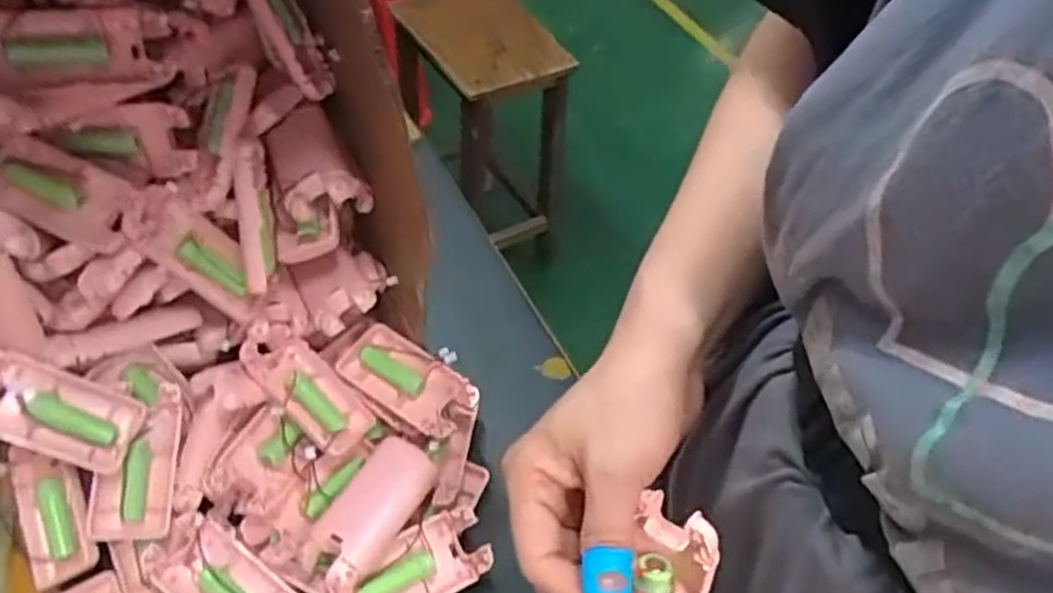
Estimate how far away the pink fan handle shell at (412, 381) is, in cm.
51.1
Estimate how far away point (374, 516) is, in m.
0.455
